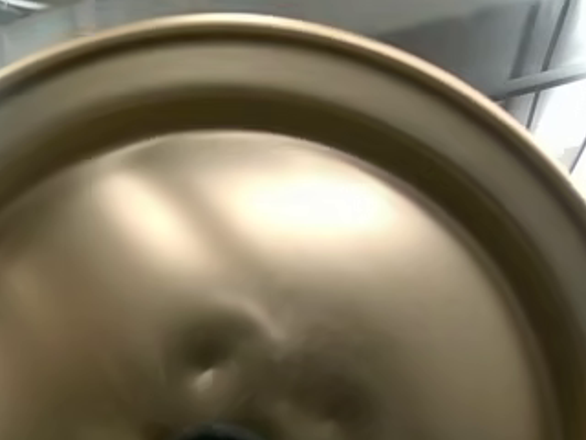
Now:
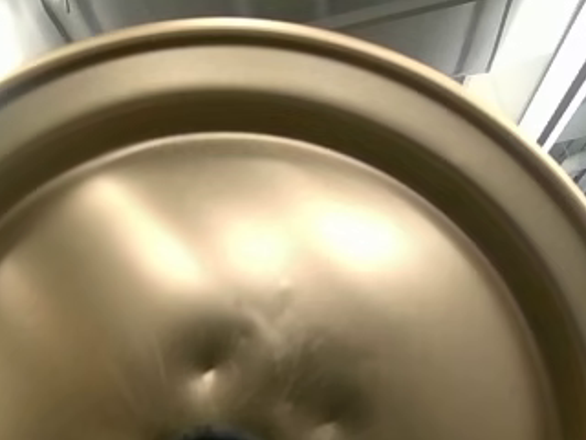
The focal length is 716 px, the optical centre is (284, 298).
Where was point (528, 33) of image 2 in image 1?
[555, 128]
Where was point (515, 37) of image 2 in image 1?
[543, 132]
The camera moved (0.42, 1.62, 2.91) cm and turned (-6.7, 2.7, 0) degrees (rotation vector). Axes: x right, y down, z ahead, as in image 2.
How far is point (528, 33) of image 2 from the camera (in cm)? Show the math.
Match in image 1: (555, 128)
Lens distortion: small
Without the rotation = (555, 128) rotated by (6.7, -2.7, 0) degrees = (526, 40)
Shift in y = 40 − 33 = 7 px, too small to triangulate
Depth ≈ 249.2 cm
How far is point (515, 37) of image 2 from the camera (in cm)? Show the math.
Match in image 1: (543, 132)
Lens distortion: small
Without the rotation = (543, 132) rotated by (6.7, -2.7, 0) degrees = (514, 44)
Shift in y = 44 − 37 = 7 px, too small to triangulate
Depth ≈ 249.9 cm
